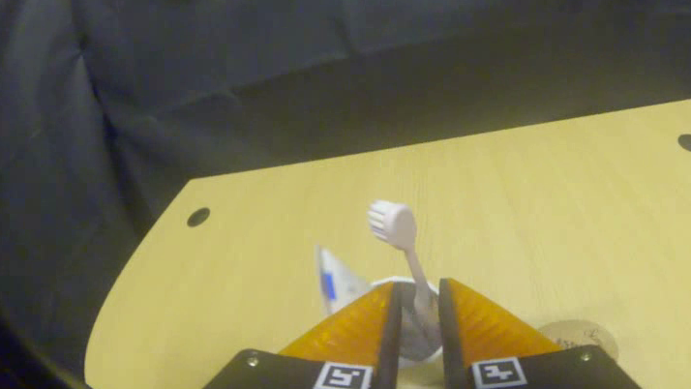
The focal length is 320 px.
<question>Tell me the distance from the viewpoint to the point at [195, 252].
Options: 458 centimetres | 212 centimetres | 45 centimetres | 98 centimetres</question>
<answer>45 centimetres</answer>
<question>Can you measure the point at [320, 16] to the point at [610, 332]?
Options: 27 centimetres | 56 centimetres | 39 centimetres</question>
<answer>56 centimetres</answer>
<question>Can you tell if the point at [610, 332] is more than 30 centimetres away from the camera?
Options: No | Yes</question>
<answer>No</answer>
